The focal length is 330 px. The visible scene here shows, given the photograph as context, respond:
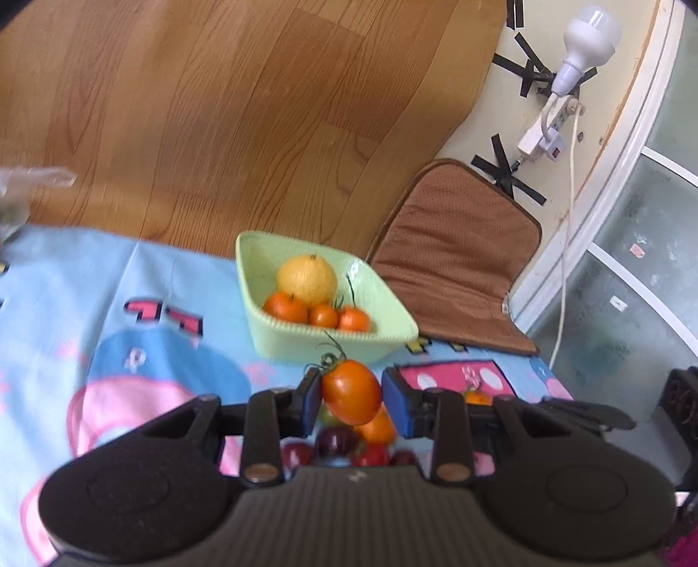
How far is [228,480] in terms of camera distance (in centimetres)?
5.3

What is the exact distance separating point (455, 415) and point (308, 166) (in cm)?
37.8

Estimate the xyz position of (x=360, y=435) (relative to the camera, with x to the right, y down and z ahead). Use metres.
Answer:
(0.002, 0.098, 0.221)

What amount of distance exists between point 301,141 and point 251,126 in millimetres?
66

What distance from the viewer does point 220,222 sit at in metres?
0.393

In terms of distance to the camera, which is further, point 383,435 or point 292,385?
point 292,385

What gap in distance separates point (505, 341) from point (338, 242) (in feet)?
1.060

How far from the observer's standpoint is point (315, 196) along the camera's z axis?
0.425 metres

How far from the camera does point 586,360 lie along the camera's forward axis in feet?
1.866

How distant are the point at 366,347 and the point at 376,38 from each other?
34.5 cm

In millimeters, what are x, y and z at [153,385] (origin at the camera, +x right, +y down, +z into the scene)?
(-142, 60, 190)

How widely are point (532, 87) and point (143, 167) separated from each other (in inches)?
23.35

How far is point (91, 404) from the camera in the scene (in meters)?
0.150

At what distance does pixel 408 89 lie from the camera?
33.6cm

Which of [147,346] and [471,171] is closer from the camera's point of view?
[147,346]

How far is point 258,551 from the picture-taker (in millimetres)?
37

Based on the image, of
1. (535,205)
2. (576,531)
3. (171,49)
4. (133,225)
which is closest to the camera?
(576,531)

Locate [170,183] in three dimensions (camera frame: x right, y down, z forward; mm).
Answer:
(-234, -146, 340)

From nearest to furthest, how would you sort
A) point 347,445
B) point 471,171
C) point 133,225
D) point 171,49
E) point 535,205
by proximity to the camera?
point 347,445
point 171,49
point 133,225
point 471,171
point 535,205

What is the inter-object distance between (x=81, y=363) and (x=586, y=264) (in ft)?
2.734

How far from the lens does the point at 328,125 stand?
354mm

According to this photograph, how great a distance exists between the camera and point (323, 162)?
15.53 inches

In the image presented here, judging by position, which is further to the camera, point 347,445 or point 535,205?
point 535,205
